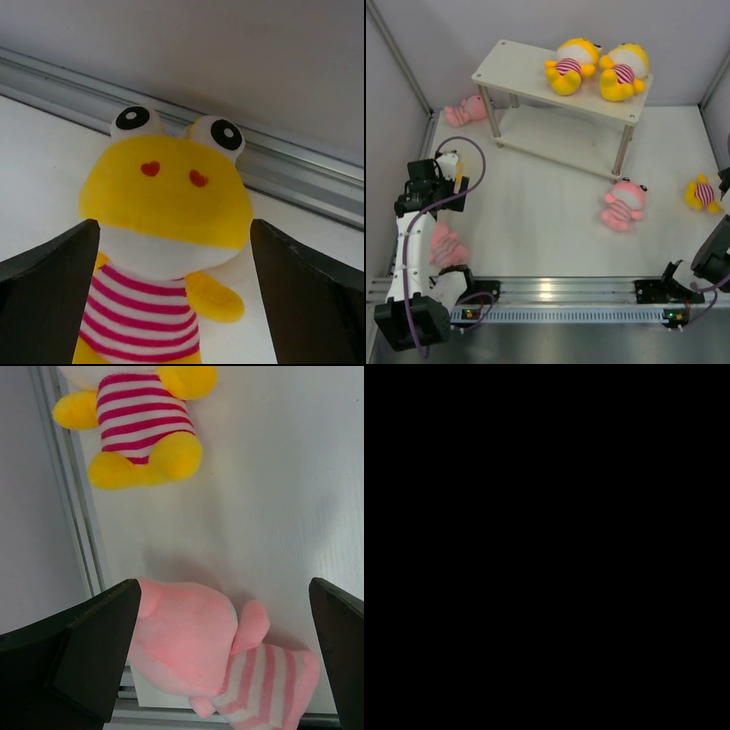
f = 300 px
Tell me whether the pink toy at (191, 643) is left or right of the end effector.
Left
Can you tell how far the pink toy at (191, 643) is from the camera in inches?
About 9 inches
